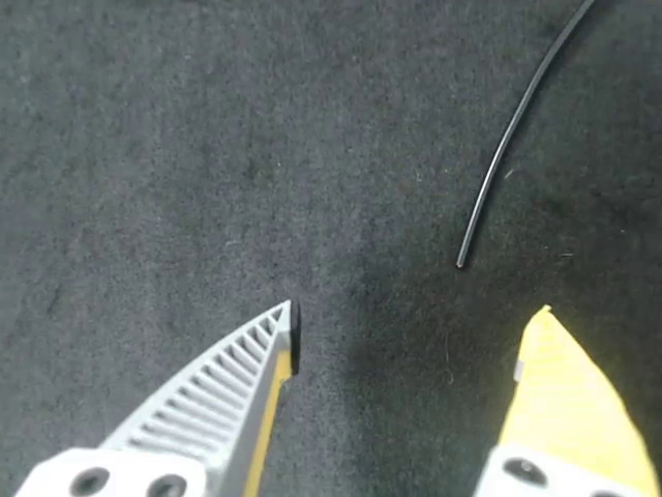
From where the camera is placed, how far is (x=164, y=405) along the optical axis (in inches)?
3.55

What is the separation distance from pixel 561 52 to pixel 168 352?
16.1 cm

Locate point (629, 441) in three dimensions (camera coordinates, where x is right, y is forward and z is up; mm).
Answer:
(53, 81, -34)

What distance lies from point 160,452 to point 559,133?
0.462 feet

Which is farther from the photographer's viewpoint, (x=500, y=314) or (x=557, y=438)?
(x=500, y=314)

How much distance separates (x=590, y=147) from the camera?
14.6cm

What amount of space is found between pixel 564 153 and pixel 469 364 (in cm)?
7.2

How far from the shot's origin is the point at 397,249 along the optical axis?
15.2cm

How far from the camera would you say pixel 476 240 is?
149 millimetres

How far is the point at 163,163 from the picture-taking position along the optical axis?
0.536 ft

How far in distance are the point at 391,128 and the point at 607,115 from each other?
0.07 metres

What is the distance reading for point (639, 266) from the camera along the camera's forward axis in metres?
0.14

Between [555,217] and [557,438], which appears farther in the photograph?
[555,217]

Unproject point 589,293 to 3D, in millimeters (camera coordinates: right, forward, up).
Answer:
(82, 144, -15)

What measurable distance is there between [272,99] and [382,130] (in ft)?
0.13

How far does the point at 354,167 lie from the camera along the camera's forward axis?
15.5cm

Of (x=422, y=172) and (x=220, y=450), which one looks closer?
(x=220, y=450)

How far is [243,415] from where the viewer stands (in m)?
0.09

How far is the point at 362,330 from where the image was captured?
0.497 feet

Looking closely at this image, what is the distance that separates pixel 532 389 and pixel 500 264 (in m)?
0.06

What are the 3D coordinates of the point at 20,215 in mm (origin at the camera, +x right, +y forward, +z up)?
(-108, 170, 10)
